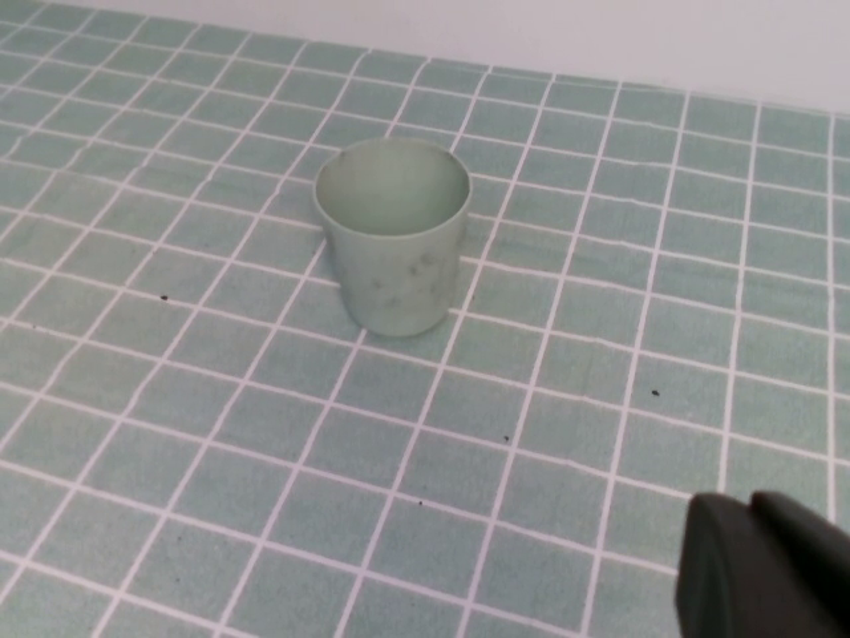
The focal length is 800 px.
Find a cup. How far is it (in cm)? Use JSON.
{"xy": [393, 254], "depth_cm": 37.4}
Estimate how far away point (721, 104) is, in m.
0.577
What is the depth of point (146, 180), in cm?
53.6
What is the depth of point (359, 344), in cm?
44.1
